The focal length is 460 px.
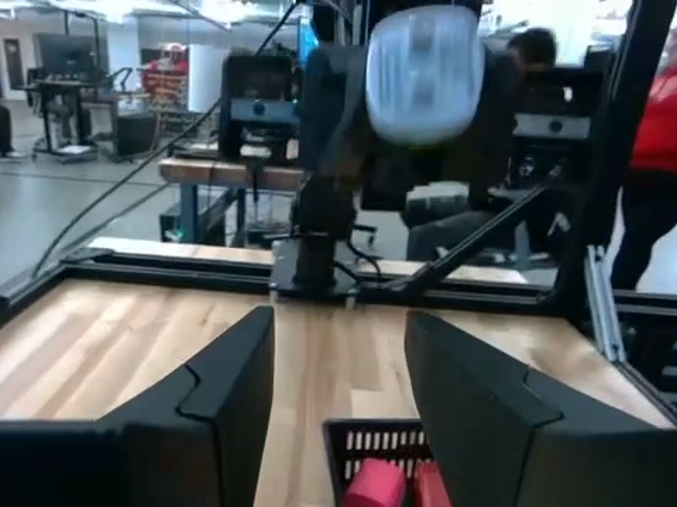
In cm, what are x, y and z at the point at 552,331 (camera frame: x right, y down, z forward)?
(29.5, 10.9, 65.9)

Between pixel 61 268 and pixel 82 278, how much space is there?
3.3 centimetres

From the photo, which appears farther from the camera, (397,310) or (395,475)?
(397,310)

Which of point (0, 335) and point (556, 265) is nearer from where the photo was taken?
point (0, 335)

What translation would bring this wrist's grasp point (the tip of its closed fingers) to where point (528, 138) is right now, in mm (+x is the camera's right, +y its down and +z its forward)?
(92, -76, 122)

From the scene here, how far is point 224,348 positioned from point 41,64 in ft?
19.323

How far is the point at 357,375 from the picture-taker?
0.509m

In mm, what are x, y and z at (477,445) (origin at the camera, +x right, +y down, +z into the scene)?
(22, 31, 74)

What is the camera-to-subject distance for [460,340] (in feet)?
0.291

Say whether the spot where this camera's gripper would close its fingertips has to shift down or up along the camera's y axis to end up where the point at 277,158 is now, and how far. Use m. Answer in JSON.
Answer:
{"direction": "up", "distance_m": 0.071}

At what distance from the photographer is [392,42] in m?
0.157

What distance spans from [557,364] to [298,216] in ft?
1.221

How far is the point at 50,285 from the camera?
2.036 feet

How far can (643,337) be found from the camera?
706 mm

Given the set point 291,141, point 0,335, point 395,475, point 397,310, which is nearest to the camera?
point 291,141

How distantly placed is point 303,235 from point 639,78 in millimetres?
459

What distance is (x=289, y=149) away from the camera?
238 millimetres

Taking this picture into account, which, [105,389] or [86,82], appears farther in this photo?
[86,82]

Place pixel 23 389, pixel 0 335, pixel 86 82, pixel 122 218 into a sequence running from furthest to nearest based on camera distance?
pixel 86 82 > pixel 122 218 > pixel 0 335 > pixel 23 389

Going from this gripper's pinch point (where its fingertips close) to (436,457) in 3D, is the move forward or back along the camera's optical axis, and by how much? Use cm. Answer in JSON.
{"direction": "back", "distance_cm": 1.9}

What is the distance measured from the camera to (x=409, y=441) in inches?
14.28

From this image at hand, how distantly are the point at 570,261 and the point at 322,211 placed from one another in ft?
1.180

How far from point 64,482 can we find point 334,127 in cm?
19.0

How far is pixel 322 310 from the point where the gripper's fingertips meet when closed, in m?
0.546

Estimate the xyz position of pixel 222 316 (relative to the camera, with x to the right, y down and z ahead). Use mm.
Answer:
(-158, 85, 608)

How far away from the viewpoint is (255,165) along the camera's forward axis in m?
0.243

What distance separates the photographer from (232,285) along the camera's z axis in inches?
26.71
